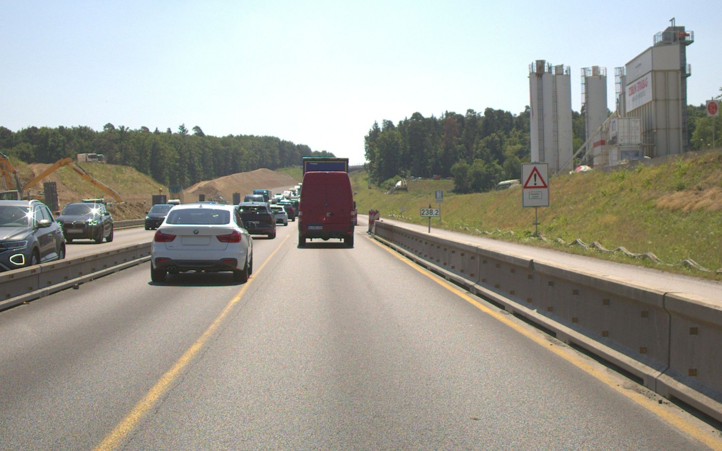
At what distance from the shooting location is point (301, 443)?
850 cm

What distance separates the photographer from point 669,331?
10.9 meters

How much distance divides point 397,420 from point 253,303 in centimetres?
1115

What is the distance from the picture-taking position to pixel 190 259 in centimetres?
2388

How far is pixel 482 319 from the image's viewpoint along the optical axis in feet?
57.4

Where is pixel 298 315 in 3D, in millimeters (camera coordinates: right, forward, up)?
(-844, 18025, -1217)

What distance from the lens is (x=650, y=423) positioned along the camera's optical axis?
936 centimetres

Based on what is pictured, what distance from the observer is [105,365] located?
40.7 ft

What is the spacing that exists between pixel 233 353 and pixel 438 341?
2.48 m

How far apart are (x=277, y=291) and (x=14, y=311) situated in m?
5.92

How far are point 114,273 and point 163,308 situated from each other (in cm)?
832

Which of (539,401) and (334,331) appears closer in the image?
(539,401)

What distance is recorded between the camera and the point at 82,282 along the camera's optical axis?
23.6 metres

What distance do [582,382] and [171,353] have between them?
421 centimetres

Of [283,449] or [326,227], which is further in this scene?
[326,227]

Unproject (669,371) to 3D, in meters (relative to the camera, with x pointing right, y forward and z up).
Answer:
(2.46, 10.65, -1.16)

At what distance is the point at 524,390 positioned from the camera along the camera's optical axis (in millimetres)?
11022

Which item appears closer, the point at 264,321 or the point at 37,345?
the point at 37,345

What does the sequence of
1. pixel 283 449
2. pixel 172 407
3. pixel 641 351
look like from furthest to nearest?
pixel 641 351 → pixel 172 407 → pixel 283 449

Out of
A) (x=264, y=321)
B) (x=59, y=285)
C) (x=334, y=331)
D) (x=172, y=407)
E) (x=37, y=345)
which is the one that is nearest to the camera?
(x=172, y=407)

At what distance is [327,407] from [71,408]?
1915 millimetres

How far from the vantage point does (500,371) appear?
12223 millimetres

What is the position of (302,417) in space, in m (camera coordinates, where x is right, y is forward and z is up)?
(-0.42, 9.50, -1.36)
